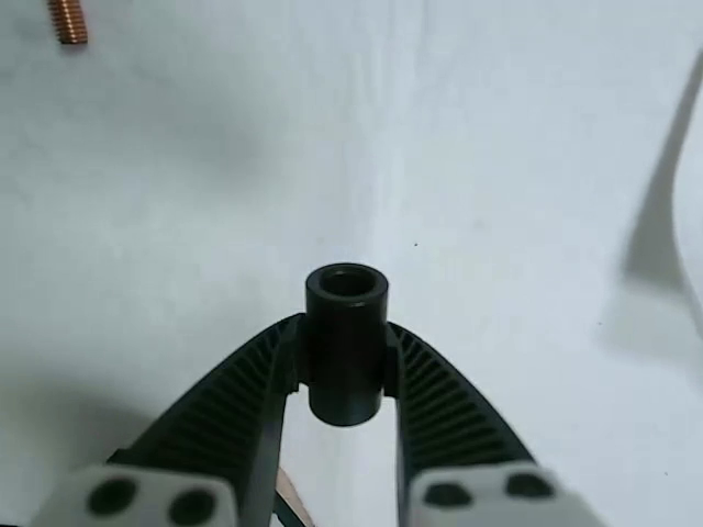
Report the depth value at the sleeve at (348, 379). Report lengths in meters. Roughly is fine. 0.13 m
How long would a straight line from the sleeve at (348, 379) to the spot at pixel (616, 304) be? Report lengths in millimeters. 138 mm
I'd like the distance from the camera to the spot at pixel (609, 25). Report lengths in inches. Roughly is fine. 7 in
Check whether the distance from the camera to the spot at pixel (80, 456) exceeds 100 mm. yes
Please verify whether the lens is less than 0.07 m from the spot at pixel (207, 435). no
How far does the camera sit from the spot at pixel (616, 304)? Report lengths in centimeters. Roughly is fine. 21 cm
